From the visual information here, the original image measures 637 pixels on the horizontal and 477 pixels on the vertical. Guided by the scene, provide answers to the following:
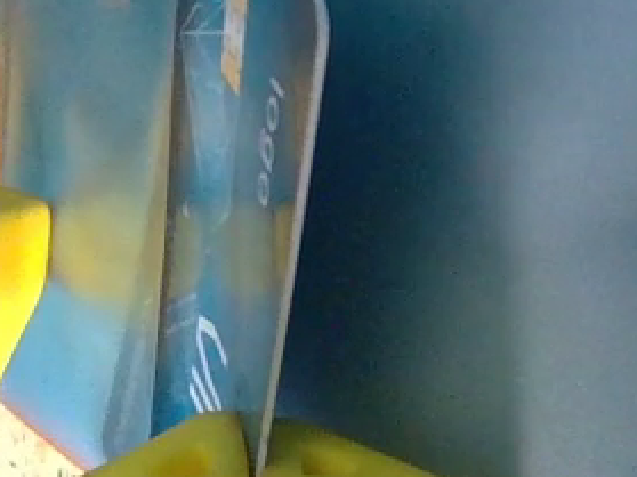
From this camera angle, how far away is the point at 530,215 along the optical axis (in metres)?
0.09

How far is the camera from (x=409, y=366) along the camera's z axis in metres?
0.10

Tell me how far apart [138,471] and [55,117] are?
0.262ft

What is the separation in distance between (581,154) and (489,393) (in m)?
0.03

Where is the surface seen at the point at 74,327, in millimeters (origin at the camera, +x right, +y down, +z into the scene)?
(-39, 14, 143)

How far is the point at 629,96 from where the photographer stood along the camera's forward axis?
0.08 meters

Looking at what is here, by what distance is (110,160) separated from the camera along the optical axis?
0.13 metres

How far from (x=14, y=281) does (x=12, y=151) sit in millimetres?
39

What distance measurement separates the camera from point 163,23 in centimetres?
11.9

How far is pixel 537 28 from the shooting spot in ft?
0.27

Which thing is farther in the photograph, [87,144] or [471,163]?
[87,144]

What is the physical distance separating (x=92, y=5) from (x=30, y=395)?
0.07 meters

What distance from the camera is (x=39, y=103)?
147 mm

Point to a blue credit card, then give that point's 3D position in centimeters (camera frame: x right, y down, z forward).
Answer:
(245, 179), at (-0.8, -0.7, 9.7)

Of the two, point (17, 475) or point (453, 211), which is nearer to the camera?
point (453, 211)

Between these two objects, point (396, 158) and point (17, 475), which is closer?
point (396, 158)

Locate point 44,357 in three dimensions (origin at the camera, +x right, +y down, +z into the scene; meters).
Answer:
(-0.046, 0.020, 0.150)

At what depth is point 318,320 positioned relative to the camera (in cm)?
10.6
